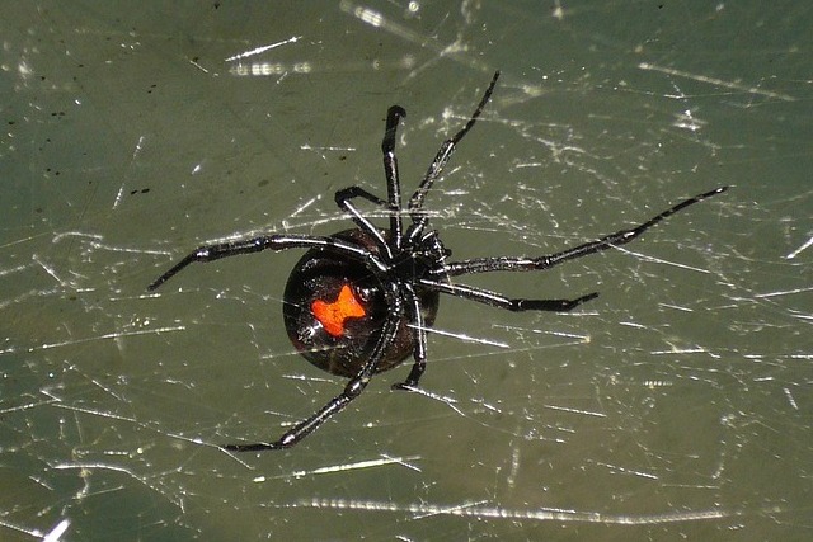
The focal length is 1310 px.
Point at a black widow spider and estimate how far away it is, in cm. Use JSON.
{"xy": [386, 279], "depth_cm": 8.6}
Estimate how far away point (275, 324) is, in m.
0.089
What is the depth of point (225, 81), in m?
0.091
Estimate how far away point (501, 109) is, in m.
0.090
